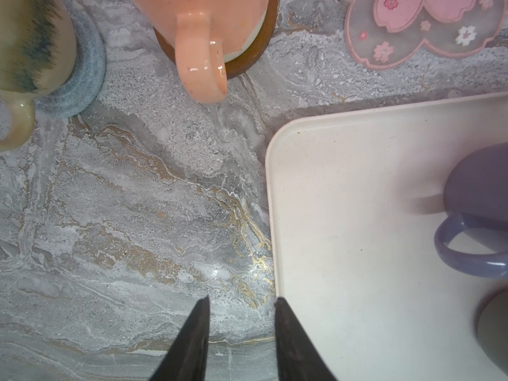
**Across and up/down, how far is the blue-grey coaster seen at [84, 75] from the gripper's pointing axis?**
5.7 in to the left, then 3.3 in up

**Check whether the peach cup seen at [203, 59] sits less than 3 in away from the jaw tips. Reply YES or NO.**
NO

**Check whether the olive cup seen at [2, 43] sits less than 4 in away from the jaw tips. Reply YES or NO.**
NO

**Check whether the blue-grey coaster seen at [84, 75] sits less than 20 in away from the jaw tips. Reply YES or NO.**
YES

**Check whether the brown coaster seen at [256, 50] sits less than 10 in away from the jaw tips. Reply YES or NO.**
YES

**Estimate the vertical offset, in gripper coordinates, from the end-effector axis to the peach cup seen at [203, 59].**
3.7 in up

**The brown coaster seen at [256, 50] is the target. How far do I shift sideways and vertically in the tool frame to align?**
0.6 in to the right, then 4.1 in up

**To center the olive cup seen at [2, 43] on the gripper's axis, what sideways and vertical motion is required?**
5.9 in to the left, then 4.0 in up

